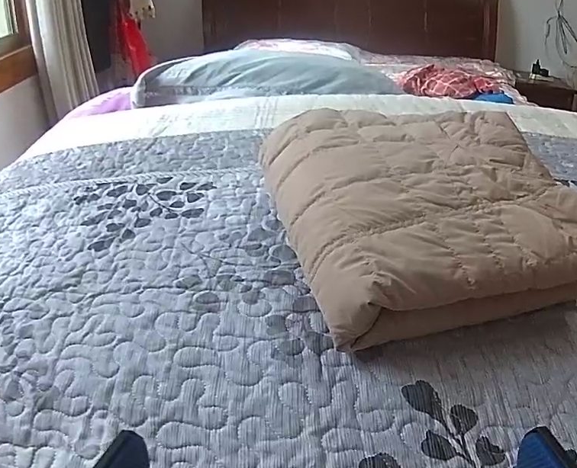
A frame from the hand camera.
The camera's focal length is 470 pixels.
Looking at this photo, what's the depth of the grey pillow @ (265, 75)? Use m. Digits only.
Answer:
1.110
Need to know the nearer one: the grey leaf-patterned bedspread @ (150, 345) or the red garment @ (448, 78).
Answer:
grey leaf-patterned bedspread
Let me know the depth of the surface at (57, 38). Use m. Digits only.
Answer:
1.691
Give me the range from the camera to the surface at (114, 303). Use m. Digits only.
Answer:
0.361
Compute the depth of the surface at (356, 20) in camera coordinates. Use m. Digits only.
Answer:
2.551
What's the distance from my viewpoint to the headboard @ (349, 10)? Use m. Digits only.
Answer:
2.529
